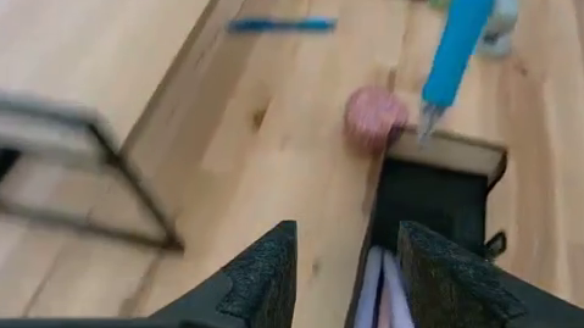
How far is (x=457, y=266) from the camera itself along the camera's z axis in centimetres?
7.5

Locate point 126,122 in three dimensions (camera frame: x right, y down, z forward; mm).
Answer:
(-99, -25, 243)

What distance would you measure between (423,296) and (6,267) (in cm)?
38.6

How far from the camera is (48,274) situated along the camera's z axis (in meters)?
0.35

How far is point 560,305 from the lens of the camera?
6.0 centimetres

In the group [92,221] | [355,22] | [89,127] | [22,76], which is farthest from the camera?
[355,22]

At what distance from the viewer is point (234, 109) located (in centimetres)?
44.0

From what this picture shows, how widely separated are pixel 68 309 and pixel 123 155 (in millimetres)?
180

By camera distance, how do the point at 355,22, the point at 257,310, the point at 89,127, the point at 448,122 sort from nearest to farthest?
1. the point at 257,310
2. the point at 89,127
3. the point at 448,122
4. the point at 355,22

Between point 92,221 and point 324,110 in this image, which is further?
point 324,110

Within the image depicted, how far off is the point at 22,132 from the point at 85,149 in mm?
42

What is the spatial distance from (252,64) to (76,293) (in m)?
0.30

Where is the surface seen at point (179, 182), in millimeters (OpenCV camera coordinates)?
(-109, 18, 392)

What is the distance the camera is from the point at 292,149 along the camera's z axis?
16.07 inches

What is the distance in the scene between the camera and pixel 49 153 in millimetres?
239

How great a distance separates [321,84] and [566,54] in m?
0.31

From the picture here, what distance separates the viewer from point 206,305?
6.2 centimetres

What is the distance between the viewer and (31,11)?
0.30 metres

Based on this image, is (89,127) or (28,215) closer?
(89,127)

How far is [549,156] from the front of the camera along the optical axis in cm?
39.2

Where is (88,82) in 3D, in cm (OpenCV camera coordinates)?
(-13.1, -5.3, 26.3)

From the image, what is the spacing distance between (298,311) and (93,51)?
0.25m

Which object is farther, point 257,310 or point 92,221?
point 92,221
